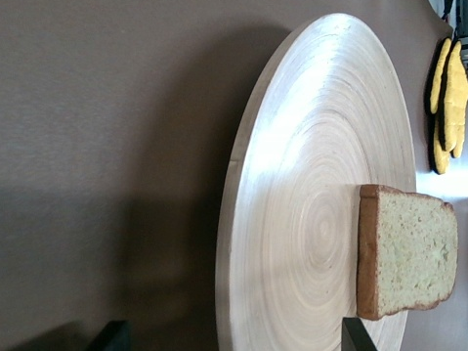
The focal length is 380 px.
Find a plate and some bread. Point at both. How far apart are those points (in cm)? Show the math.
Plate: pixel (323, 131), depth ≈ 27.3 cm
Bread: pixel (408, 230), depth ≈ 35.0 cm
Gap in the image plane ≈ 12.2 cm
Depth gap = 35.0 − 27.3 = 7.7 cm
Total distance = √(gap in the image plane² + depth gap²) = √(12.2² + 7.7²) = 14.4 cm
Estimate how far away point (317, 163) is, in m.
0.270
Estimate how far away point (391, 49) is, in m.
0.442
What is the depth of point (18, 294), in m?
0.123
